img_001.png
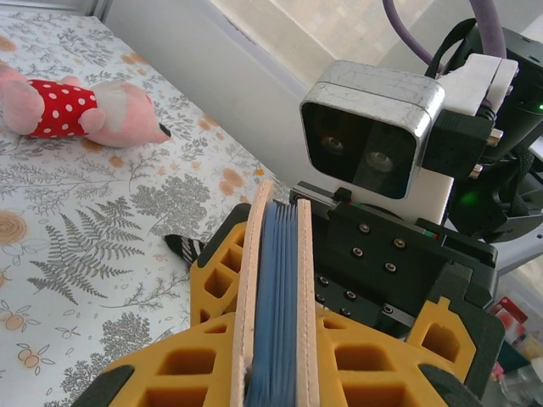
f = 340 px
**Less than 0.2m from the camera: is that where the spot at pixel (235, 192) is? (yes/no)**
no

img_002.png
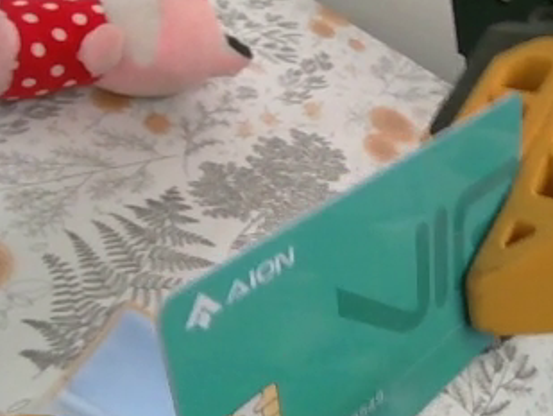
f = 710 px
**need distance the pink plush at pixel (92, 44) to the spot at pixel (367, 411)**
about 0.389m

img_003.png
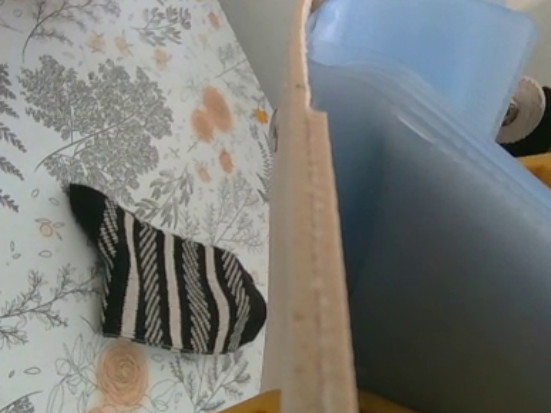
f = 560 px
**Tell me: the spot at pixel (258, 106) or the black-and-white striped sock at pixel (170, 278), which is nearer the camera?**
the black-and-white striped sock at pixel (170, 278)

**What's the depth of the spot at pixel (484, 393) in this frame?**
about 0.067m

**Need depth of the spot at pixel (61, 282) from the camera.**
about 0.311m

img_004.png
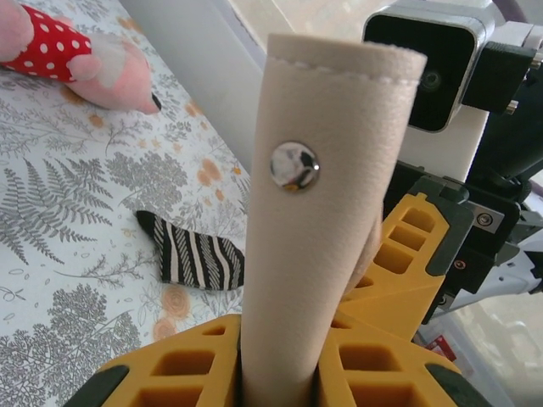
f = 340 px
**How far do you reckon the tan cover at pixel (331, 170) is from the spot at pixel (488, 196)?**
about 0.139m

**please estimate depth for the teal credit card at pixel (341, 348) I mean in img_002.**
about 0.109m

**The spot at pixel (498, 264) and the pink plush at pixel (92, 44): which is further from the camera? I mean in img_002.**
the pink plush at pixel (92, 44)

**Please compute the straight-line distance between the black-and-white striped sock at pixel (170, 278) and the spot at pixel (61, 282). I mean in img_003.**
about 0.078m

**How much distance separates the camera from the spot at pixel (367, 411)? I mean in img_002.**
about 0.119m

